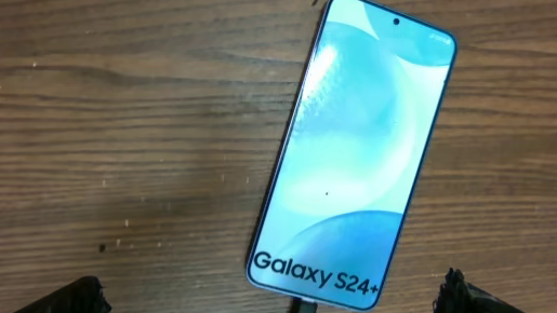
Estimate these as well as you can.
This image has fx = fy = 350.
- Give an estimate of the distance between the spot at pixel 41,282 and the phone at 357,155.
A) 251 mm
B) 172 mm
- B
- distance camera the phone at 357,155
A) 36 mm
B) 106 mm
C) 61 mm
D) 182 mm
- D
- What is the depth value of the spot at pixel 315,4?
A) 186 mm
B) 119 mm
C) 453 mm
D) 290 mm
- A
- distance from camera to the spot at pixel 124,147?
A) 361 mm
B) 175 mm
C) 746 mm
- B
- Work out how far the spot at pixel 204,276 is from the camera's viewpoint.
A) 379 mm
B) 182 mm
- B
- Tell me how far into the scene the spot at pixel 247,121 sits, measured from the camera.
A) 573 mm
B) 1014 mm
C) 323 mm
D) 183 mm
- D
